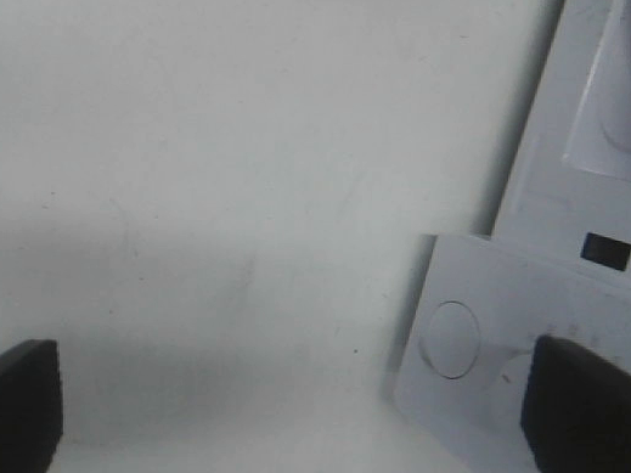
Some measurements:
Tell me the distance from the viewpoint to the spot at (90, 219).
About 23.5 centimetres
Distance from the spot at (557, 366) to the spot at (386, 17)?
About 20.3 centimetres
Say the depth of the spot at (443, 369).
About 29.8 centimetres
